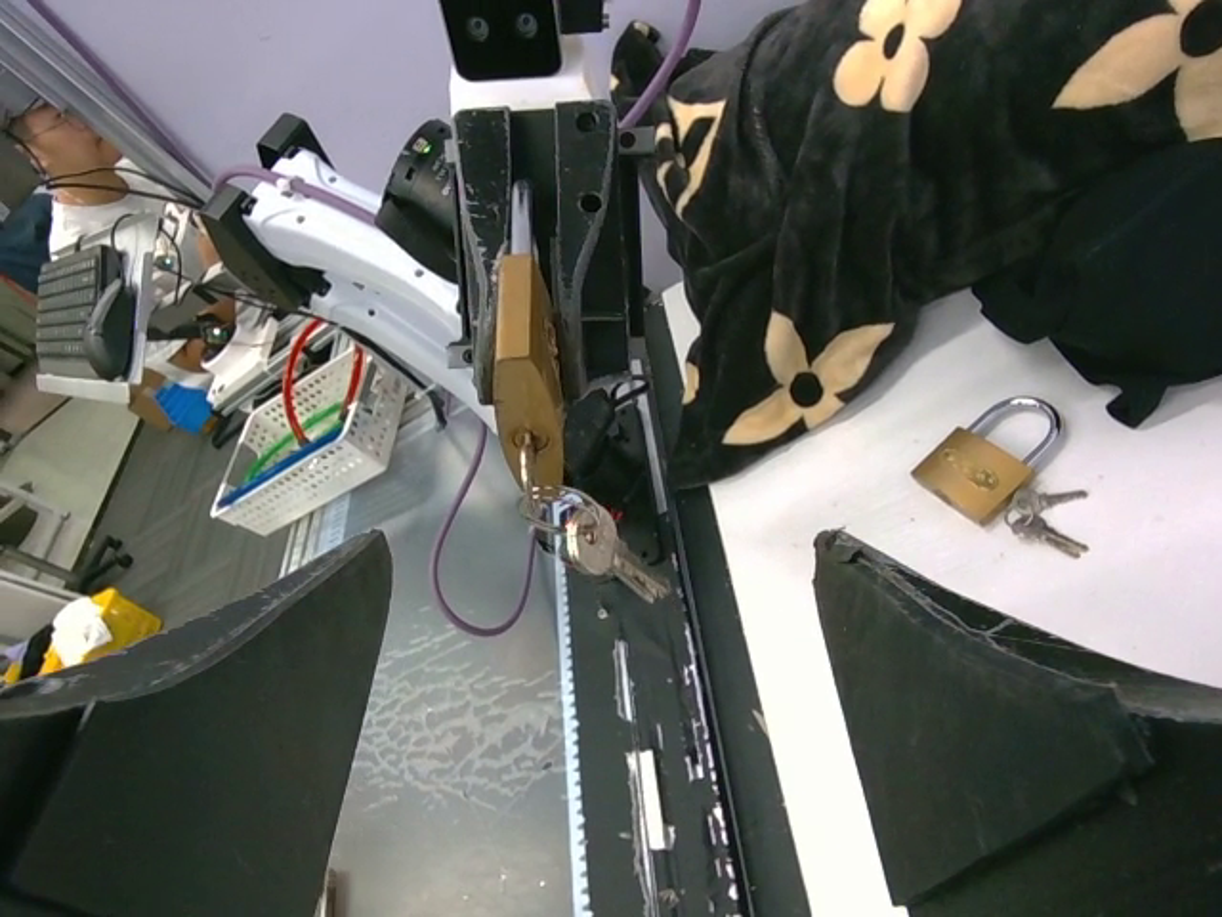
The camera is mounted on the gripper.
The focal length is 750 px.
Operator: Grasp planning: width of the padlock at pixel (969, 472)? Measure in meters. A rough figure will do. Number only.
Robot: 0.06
